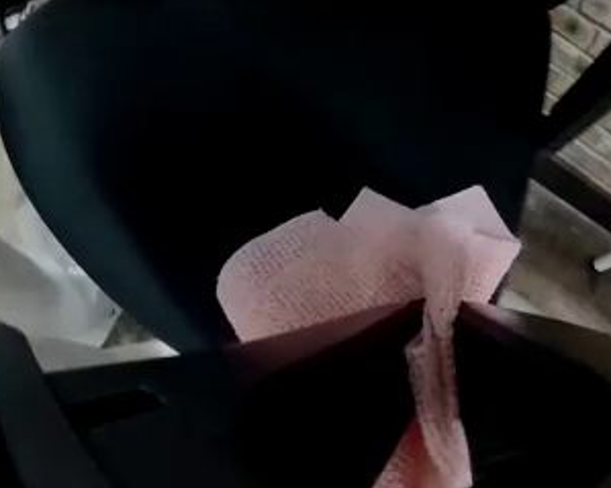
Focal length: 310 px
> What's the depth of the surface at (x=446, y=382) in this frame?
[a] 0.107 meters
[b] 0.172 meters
[a]
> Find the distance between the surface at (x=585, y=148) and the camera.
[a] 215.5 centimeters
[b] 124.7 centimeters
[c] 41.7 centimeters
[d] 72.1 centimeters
[c]
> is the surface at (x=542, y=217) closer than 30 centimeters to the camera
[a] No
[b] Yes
[a]
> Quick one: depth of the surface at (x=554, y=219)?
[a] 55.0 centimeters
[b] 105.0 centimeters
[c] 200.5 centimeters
[a]
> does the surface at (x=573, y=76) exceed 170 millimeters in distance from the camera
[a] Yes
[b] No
[a]
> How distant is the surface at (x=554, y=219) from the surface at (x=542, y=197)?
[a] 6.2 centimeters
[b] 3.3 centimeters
[a]
